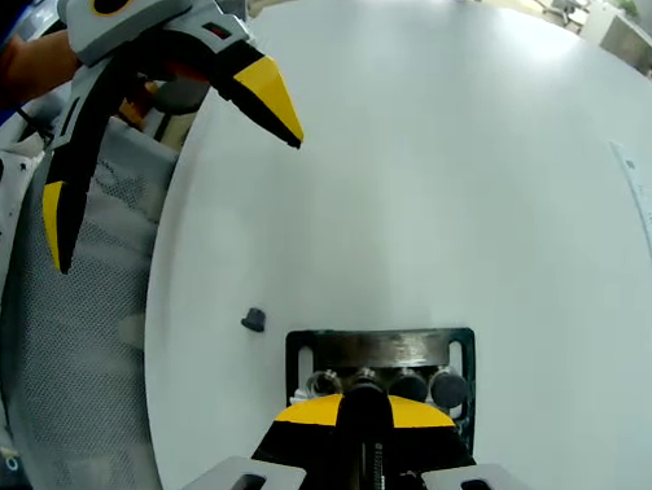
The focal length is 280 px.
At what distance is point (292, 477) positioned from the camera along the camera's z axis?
0.047 meters

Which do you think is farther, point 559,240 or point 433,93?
point 433,93

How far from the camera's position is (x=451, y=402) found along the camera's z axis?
108mm

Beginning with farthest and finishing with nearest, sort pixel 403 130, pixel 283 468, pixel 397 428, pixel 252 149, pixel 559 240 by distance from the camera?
pixel 252 149 > pixel 403 130 > pixel 559 240 > pixel 397 428 > pixel 283 468

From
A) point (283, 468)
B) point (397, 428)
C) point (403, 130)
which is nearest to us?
point (283, 468)

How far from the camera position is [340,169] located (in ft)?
0.787

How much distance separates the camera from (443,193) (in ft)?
0.706

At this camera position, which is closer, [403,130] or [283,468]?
[283,468]

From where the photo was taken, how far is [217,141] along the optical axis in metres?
0.284

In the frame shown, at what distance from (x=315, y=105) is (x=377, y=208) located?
14.6 cm

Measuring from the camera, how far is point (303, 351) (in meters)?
0.189

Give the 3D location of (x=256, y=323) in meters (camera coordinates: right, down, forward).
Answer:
(-0.053, 0.057, 0.193)

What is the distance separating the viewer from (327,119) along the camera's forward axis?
264mm

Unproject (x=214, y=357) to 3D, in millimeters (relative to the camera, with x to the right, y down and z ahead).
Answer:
(-95, 90, 202)

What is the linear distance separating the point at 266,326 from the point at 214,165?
0.586 ft

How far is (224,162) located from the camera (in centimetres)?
26.9

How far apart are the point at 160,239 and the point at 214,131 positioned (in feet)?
0.455

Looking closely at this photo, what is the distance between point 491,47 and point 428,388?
18.54 inches

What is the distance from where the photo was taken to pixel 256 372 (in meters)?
0.192

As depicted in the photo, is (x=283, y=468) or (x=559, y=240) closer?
(x=283, y=468)

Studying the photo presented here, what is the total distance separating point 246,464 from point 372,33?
18.78 inches

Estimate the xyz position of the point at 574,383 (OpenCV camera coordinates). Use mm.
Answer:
(207, 114, 137)

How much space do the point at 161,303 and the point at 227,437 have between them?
0.136m
